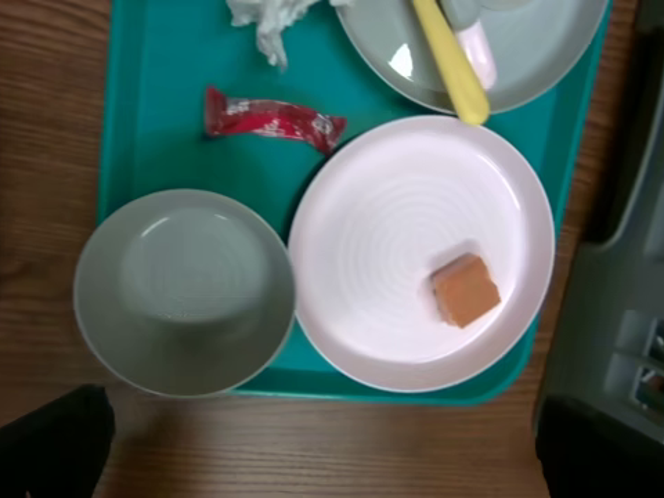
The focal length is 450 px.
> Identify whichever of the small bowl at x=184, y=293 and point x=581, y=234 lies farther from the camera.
Point x=581, y=234 is more distant.
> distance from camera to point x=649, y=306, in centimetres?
Depth: 28.4 cm.
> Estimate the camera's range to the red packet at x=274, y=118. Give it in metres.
About 0.276 m from the camera.
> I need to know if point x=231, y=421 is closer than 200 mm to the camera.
nope
